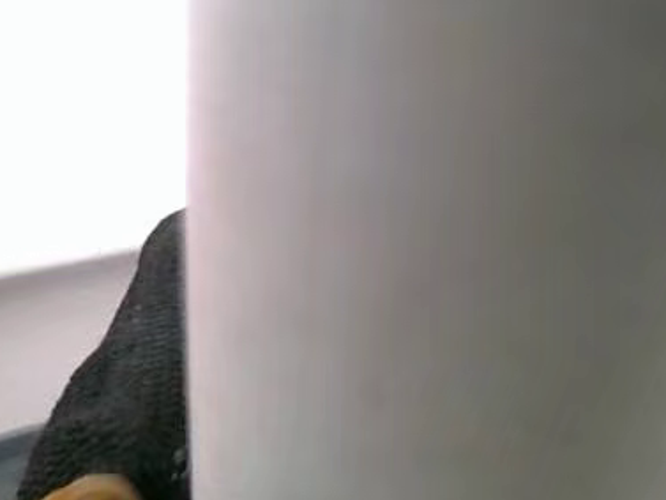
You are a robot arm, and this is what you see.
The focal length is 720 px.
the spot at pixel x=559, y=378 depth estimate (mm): 73
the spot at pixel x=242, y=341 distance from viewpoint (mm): 80
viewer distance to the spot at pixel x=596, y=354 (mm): 72
